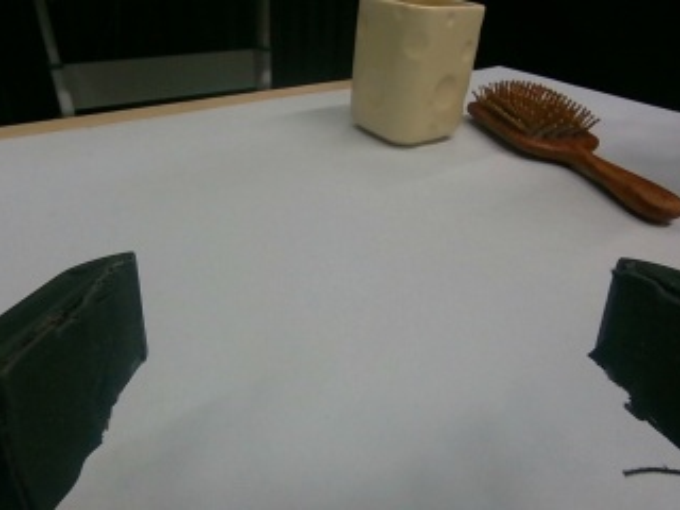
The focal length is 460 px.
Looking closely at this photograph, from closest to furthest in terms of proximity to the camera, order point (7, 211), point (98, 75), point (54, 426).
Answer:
point (54, 426) < point (7, 211) < point (98, 75)

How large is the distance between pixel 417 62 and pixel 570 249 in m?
0.183

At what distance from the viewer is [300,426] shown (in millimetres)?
170

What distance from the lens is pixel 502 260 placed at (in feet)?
0.891

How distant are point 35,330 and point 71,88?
5.869ft

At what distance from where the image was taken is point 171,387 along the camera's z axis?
179 millimetres

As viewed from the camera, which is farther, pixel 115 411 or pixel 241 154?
pixel 241 154

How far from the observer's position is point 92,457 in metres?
0.153

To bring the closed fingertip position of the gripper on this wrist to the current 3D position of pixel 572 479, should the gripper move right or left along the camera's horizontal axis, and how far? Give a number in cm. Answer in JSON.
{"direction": "right", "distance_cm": 7.4}

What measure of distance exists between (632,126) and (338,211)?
389mm

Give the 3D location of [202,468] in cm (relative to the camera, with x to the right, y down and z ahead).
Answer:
(-4.6, 7.2, 15.3)

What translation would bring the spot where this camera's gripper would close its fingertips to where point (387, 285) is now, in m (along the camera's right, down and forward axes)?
(0.018, 0.009, 0.130)

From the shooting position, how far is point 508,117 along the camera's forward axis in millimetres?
420

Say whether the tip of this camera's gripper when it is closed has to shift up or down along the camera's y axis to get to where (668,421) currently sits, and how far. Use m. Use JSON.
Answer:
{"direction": "down", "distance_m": 0.021}

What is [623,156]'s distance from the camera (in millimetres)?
427

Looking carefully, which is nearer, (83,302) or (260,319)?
(83,302)

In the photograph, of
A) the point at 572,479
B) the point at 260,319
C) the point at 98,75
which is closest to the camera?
the point at 572,479

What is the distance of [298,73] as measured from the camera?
2108mm

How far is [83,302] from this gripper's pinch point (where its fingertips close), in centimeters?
6.3

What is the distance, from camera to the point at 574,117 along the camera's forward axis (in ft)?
1.357

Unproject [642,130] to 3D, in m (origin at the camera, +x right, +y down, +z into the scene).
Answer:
(0.319, -0.131, 0.493)

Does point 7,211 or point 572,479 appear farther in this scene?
point 7,211

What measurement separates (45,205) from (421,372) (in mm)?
253

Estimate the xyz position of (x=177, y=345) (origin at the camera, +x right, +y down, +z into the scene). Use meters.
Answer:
(-0.071, 0.039, 0.198)

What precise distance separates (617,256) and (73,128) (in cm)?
46.3

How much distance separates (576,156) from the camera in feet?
1.246

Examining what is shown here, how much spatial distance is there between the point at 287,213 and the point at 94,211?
0.121 metres
